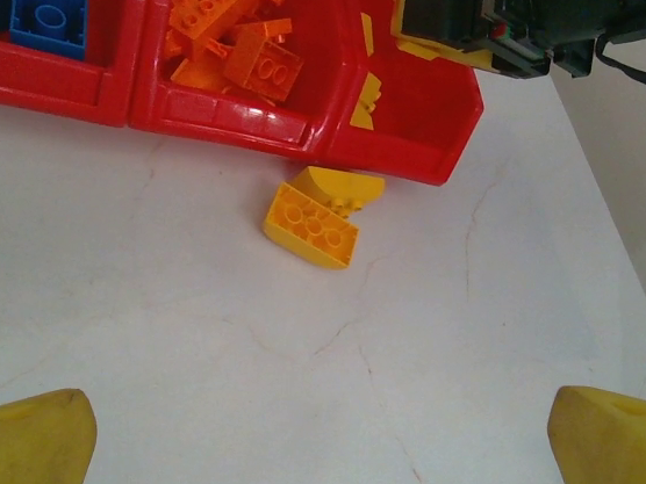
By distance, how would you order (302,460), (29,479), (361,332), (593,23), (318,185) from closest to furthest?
(29,479)
(593,23)
(302,460)
(318,185)
(361,332)

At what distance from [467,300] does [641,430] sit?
325 millimetres

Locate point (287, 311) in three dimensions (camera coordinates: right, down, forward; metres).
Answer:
(-0.023, 0.044, 0.292)

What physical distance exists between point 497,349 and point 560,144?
0.314 meters

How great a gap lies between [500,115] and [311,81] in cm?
29.8

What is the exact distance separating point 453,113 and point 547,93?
32.0cm

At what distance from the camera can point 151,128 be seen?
250 mm

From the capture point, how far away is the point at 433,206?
0.401 metres

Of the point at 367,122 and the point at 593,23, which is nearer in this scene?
the point at 593,23

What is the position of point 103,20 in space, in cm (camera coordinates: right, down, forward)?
(-11.7, -11.8, 23.9)

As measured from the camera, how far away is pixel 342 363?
30.2 centimetres

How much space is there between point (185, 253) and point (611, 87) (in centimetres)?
62.6

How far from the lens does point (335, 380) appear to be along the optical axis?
0.968ft

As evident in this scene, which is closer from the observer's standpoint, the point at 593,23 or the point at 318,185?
the point at 593,23

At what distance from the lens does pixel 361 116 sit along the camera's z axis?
33.3cm

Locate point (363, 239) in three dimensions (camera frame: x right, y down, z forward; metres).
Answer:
(0.030, -0.002, 0.345)

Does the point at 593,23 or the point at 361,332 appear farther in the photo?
the point at 361,332

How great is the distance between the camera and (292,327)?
0.290 metres

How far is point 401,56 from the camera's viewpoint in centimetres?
39.7

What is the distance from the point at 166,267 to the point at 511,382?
0.297 meters

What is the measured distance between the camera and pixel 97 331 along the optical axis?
0.229 meters

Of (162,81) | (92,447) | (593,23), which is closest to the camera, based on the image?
(92,447)

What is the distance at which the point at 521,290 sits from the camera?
43.2 cm
